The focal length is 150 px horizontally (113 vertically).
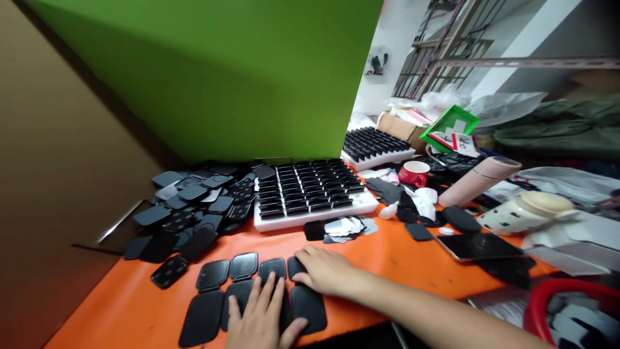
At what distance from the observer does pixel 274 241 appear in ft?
1.296

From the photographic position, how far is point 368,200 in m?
0.473

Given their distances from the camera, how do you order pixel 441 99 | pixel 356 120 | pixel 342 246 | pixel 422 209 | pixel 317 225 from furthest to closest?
pixel 356 120, pixel 441 99, pixel 422 209, pixel 317 225, pixel 342 246

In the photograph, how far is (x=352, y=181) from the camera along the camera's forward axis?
0.502 meters

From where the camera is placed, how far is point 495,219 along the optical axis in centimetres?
42.5

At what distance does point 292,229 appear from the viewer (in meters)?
0.418

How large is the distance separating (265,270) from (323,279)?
0.148 metres

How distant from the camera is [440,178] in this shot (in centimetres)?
60.7

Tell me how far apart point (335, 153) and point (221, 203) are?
444 millimetres

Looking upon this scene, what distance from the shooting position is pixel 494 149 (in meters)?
1.549

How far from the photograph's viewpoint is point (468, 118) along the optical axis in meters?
0.652

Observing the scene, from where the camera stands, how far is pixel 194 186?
0.445 metres

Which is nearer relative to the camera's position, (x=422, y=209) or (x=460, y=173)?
(x=422, y=209)

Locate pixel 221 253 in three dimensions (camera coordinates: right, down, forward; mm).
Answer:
(-221, 254, 363)

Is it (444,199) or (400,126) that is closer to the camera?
(444,199)

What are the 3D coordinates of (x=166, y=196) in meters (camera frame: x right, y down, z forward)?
(-0.417, 0.086, 0.430)

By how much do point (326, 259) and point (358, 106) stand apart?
106.8 cm

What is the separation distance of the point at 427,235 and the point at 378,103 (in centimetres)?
104.9

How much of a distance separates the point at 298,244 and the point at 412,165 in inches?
20.53

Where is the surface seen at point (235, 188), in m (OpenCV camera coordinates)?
(-0.245, 0.064, 0.478)

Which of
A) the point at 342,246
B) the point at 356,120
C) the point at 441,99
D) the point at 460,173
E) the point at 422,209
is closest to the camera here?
the point at 342,246

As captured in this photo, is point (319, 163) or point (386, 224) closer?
point (386, 224)

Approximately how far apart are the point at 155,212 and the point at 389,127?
1.019 metres
